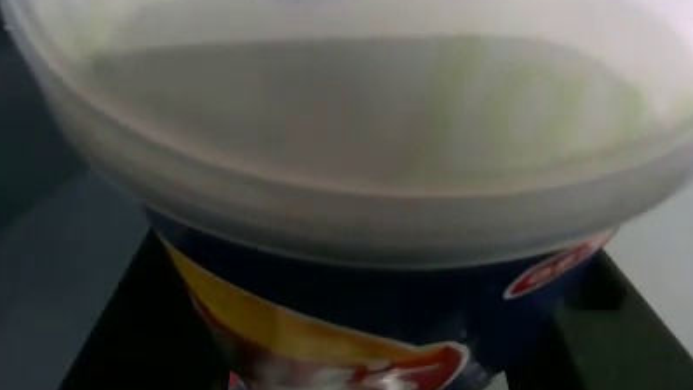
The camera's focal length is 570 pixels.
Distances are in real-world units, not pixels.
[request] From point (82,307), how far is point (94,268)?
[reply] About 2.4 centimetres apart.
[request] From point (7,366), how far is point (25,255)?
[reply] About 6.9 centimetres apart.
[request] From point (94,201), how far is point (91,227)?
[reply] About 2.0 centimetres apart.
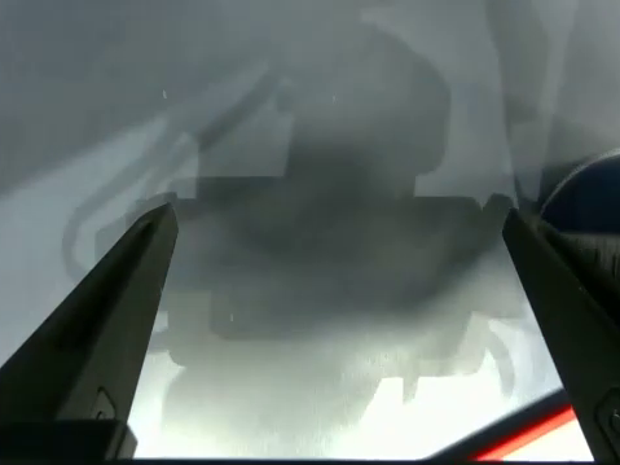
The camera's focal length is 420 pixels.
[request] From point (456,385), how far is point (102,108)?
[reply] About 14.2 centimetres apart.
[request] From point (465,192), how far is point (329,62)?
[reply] About 5.9 centimetres apart.
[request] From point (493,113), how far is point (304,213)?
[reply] About 6.7 centimetres apart.
